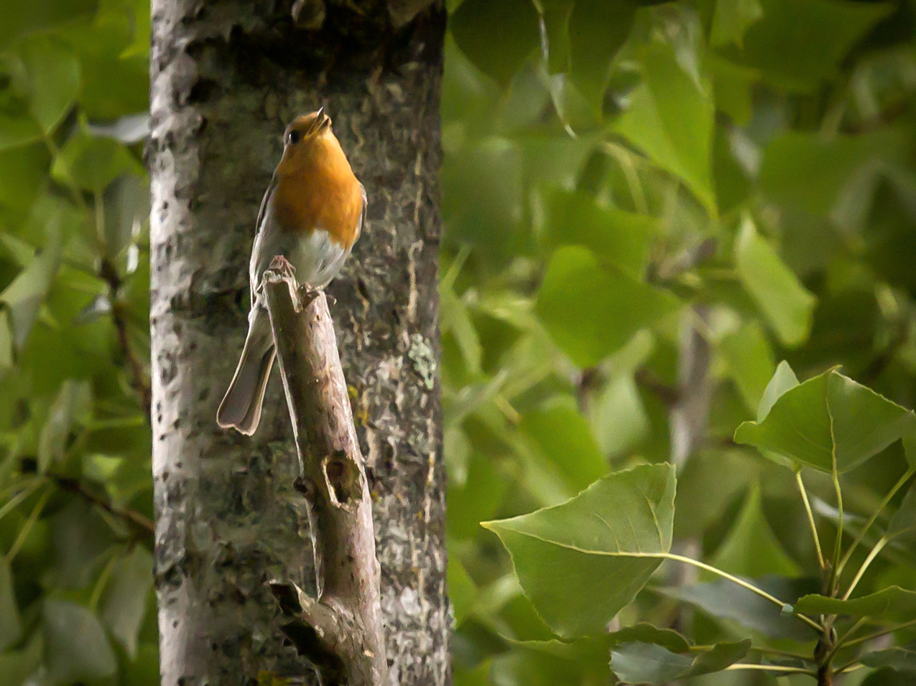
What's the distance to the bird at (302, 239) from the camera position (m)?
About 0.501 metres.

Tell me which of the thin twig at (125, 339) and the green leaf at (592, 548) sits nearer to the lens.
The green leaf.

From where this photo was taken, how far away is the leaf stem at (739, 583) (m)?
About 0.537 metres.

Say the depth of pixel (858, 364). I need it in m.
About 0.998 metres.

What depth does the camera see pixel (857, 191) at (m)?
About 0.892 metres.

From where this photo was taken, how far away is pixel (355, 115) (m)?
About 0.565 metres.

